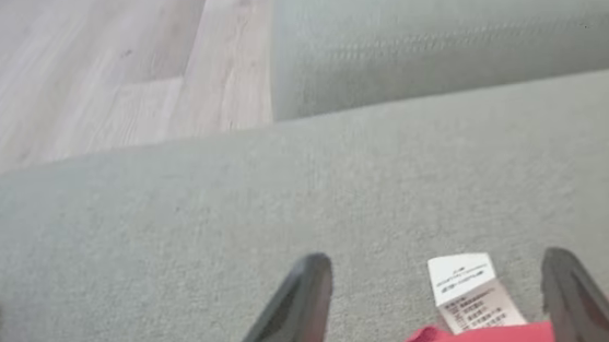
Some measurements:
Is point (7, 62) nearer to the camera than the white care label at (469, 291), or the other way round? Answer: white care label at (469, 291)
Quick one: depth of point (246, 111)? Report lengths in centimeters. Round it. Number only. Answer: 107
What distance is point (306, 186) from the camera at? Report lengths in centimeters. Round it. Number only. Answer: 28
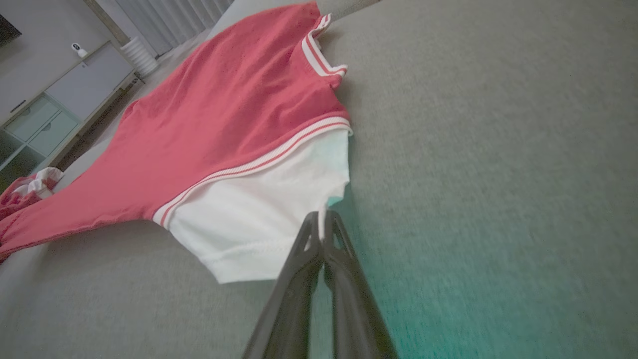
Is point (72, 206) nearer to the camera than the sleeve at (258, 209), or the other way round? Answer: sleeve at (258, 209)
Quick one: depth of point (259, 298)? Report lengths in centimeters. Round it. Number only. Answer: 14
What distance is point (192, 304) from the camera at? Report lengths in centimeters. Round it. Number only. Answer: 16
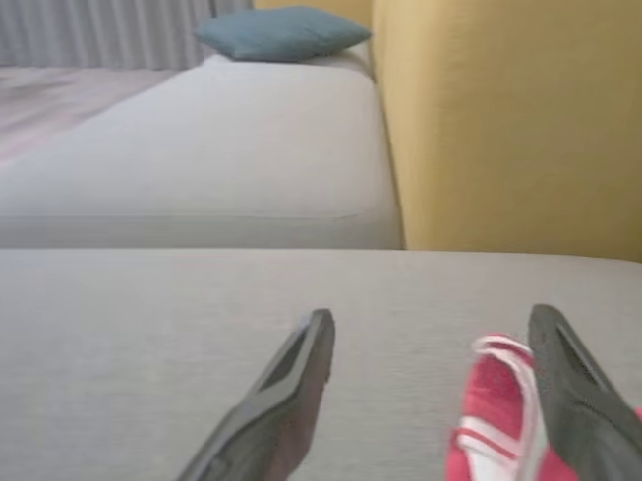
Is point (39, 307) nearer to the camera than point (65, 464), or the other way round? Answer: point (65, 464)
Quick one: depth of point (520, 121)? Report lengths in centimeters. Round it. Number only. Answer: 48
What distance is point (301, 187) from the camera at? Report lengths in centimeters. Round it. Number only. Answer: 66
